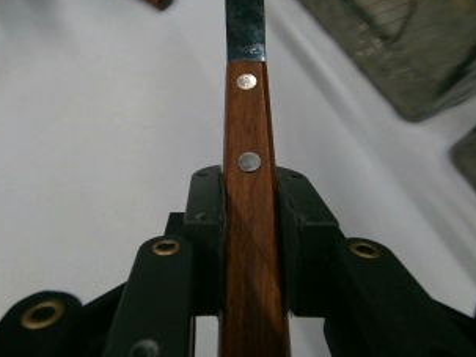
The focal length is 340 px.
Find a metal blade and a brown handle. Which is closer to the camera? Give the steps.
Metal blade: at (245, 13), depth ~ 11.4 cm
Brown handle: at (255, 321), depth ~ 7.1 cm
Comparison: 7.1 < 11.4
Closer: brown handle
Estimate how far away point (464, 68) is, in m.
0.155
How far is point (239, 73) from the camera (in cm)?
10.6
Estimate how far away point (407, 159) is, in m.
0.183
